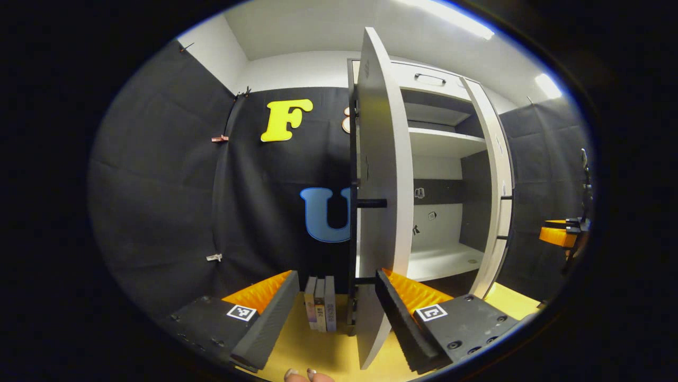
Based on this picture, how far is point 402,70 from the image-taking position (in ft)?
1.296

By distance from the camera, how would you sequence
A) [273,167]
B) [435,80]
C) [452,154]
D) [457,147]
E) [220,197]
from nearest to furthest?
[435,80], [457,147], [452,154], [220,197], [273,167]

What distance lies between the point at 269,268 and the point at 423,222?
833 mm

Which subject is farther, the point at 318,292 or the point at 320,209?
the point at 320,209

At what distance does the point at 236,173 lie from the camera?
0.778 meters

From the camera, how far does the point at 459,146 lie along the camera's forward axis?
1.556 feet

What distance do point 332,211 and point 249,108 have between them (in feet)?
2.883

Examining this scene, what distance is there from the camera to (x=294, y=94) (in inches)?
35.46

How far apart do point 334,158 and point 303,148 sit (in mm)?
185

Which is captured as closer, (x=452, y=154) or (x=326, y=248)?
(x=452, y=154)

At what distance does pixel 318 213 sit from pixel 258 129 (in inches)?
25.37

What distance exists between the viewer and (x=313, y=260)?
0.882 meters

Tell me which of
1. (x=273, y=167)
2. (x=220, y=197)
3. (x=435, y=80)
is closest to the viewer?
(x=435, y=80)

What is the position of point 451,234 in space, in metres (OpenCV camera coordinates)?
(0.520, 0.216, 0.635)

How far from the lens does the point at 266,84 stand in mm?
948

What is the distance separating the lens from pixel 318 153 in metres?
0.898

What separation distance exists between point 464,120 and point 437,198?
429 millimetres

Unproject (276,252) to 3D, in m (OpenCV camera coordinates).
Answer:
(-0.336, 0.365, 0.826)

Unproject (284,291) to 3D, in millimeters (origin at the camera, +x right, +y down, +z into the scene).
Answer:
(-41, 83, 102)

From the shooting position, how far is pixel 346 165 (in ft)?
3.002

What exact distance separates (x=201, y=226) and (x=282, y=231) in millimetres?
429

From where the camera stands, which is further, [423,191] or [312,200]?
[312,200]

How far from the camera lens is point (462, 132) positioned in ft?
1.901
